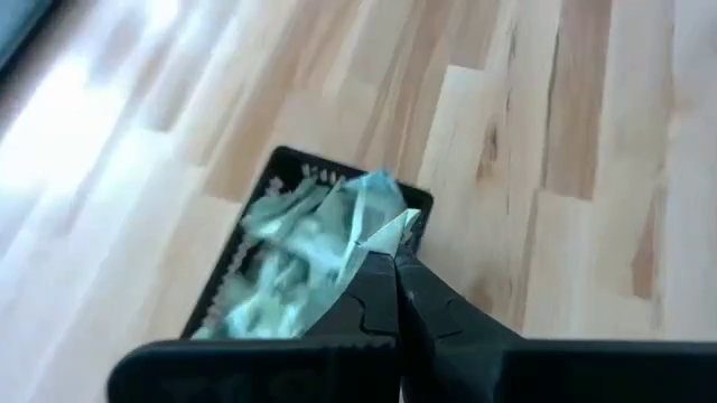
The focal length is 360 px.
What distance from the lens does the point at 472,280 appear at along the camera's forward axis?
0.849 feet

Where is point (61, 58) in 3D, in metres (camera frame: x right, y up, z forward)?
(-0.305, 0.149, 0.366)

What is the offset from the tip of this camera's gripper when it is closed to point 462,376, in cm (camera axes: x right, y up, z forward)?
(0.5, -0.6, -5.7)

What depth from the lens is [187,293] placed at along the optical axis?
0.894 feet

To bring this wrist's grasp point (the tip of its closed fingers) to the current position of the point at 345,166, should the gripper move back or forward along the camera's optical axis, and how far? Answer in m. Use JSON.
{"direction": "forward", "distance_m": 0.141}

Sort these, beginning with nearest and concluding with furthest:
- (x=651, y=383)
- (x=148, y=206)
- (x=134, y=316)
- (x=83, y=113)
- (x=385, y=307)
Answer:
(x=651, y=383) < (x=385, y=307) < (x=134, y=316) < (x=148, y=206) < (x=83, y=113)

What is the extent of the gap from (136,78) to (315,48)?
177 mm

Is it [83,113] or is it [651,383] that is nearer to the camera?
[651,383]

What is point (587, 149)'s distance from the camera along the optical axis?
0.937 ft

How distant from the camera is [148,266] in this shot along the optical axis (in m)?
0.282

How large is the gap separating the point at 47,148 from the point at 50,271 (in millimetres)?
120

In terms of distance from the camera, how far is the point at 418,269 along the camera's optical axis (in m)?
0.090

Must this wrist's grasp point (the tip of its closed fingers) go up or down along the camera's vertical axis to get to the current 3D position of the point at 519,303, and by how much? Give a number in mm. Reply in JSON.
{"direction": "down", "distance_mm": 49}

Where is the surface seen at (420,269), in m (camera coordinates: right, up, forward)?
(0.015, -0.016, 0.090)

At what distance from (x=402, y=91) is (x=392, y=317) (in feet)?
0.924

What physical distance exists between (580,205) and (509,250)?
6.6 cm

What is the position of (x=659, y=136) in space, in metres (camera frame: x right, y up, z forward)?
(0.236, 0.055, 0.284)

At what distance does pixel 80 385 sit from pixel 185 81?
26.4 cm

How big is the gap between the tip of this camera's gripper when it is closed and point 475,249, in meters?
0.174

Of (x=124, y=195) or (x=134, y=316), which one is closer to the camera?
(x=134, y=316)

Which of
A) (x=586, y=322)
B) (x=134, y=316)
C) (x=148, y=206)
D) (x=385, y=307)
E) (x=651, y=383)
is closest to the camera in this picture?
(x=651, y=383)

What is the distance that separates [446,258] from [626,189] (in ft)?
0.483

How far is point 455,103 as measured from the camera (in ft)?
1.018

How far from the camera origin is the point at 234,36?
0.357 meters

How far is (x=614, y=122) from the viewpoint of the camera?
0.292 meters

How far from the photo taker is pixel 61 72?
1.180 feet

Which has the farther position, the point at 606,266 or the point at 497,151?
the point at 497,151
